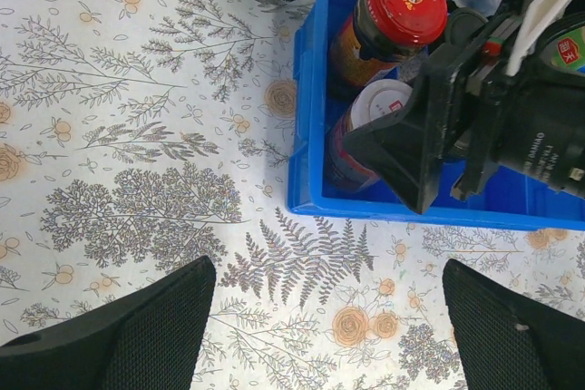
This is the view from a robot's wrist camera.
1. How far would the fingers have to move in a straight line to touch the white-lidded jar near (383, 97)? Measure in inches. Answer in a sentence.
The white-lidded jar near (383, 97) lies roughly 6.5in from the fingertips.
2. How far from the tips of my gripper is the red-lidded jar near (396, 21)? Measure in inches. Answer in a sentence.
The red-lidded jar near (396, 21) is located 8.1in from the end effector's fingertips.
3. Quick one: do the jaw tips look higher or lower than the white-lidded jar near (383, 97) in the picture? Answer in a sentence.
The jaw tips are lower in the picture.
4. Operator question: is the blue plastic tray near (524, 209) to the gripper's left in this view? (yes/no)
No
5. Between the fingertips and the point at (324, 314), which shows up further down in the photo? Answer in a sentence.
The point at (324, 314) is further down in the photo.
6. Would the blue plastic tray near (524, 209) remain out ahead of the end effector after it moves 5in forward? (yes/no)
Yes
